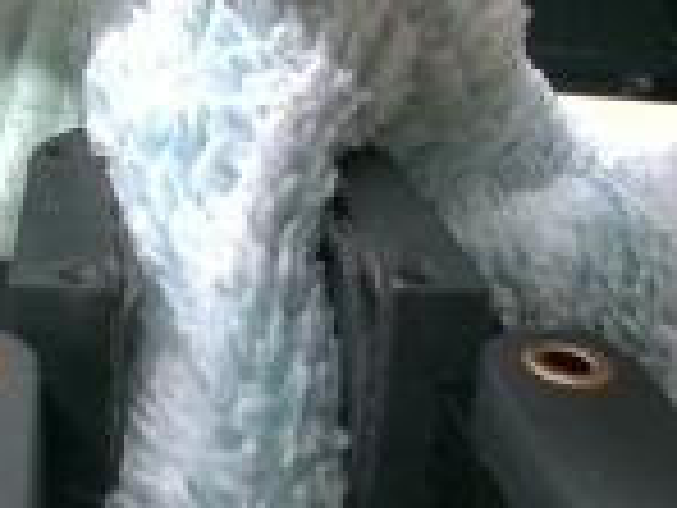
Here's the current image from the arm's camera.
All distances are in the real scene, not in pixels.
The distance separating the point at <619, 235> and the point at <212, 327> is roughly 2 in.
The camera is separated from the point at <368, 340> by 3 in.
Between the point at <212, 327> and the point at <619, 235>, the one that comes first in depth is the point at <212, 327>.
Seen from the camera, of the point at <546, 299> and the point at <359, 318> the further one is the point at <546, 299>.
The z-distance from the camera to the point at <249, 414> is 3 in.
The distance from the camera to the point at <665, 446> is 3 in.
